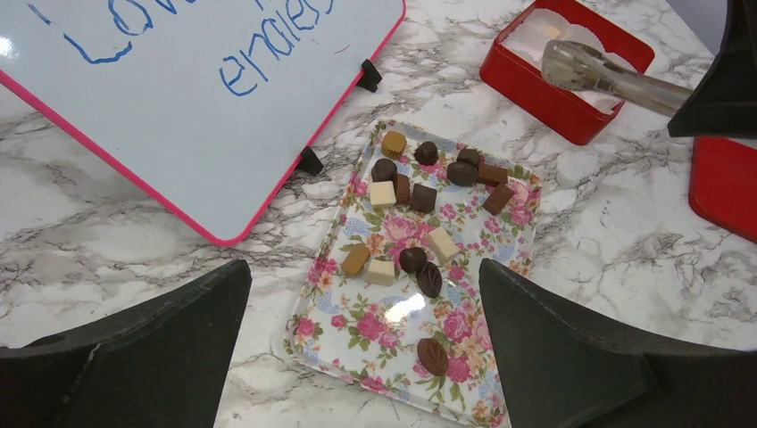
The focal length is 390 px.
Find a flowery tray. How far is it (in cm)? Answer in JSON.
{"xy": [358, 323], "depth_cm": 37.1}
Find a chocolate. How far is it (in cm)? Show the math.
Pixel: (461, 171)
Edges: (447, 173), (478, 173)
Apparent size = 478 - 447 = 31 px
True size ≈ 3.5 cm
Depth = focal length * true size / apparent size = 390 * 3.5 / 31 = 44.0 cm
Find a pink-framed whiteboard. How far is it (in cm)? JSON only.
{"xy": [195, 86], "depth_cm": 32.7}
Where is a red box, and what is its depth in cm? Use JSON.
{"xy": [566, 113], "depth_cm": 49.8}
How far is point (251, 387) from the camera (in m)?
0.336
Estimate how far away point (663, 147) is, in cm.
54.7
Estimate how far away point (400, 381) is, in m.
0.354
